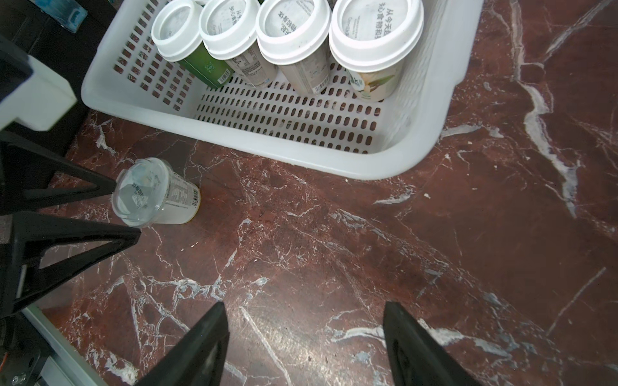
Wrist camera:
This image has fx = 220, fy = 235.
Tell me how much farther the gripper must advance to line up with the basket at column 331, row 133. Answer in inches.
7.1 inches.
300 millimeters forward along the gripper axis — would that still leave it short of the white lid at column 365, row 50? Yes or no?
No.
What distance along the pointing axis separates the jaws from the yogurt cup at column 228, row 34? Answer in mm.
189 millimeters.
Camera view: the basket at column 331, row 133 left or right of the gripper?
Right.
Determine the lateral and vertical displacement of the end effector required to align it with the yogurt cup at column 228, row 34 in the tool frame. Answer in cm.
Left 7.5 centimeters, then up 12.0 centimeters.
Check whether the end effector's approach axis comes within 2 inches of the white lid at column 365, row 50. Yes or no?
No.
